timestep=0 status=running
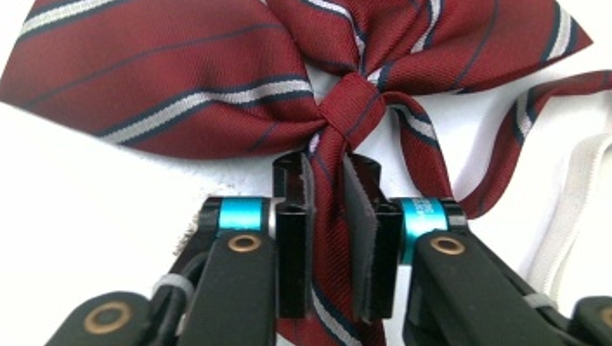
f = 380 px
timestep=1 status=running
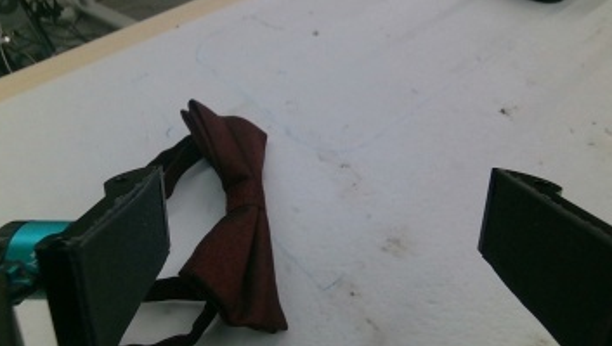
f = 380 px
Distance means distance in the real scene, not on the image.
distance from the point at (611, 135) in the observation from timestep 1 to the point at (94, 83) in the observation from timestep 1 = 34.8 cm
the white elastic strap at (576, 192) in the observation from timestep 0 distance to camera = 11.8 cm
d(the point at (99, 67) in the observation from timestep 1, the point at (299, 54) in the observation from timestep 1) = 15.8 cm
